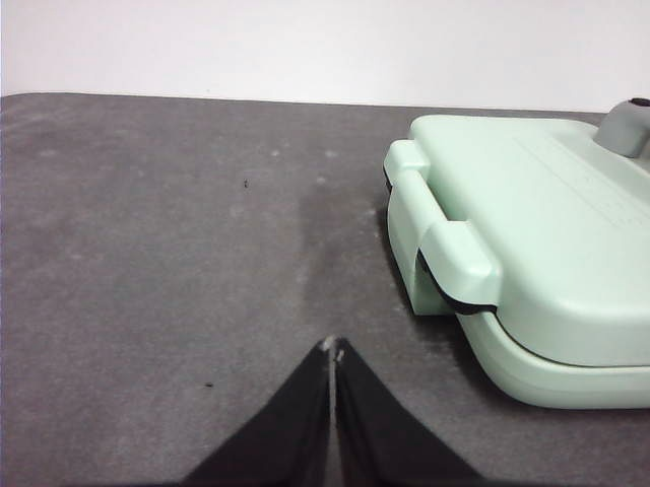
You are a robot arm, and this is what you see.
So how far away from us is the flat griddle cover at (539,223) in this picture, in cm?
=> 24.4 centimeters
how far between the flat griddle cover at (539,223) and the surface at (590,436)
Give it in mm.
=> 114 millimeters
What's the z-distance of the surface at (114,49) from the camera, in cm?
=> 62.8 centimeters
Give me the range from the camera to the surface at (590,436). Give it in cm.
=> 24.0 centimeters
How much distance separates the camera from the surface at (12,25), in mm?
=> 599 millimeters
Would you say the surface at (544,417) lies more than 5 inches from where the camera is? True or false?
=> true
